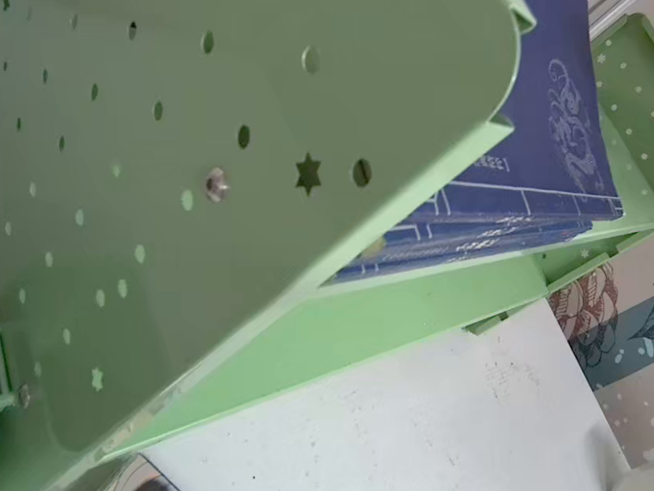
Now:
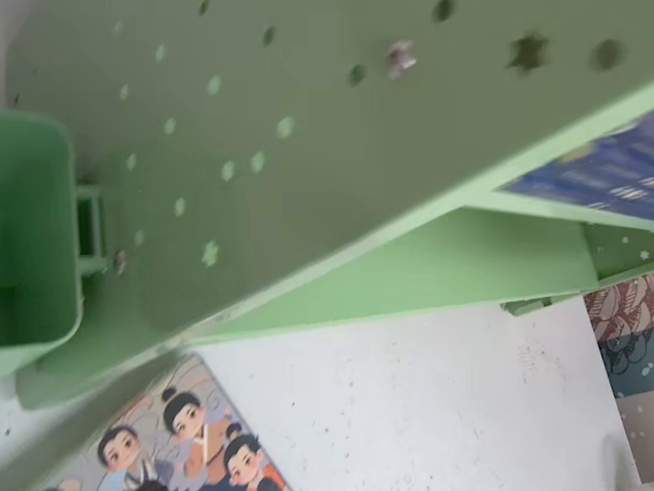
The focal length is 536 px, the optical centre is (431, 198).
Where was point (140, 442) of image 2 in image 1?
out of view
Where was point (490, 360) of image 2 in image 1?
[457, 384]
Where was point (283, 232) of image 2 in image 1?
[152, 351]
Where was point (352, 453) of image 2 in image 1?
out of view
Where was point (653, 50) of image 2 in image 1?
[392, 166]
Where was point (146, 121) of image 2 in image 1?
[30, 255]
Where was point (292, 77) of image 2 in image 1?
[140, 205]
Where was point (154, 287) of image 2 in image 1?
[57, 416]
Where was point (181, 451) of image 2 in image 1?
out of view
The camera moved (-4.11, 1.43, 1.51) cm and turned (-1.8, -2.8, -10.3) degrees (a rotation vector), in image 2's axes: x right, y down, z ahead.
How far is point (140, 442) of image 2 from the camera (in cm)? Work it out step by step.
Match in image 1: out of view, so can't triangulate
Depth by eye ≈ 28.0 cm
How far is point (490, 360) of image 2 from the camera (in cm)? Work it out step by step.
Match in image 1: (457, 384)
Lens distortion: small, but non-square pixels can throw off triangulation
Depth by eye ≈ 60.4 cm
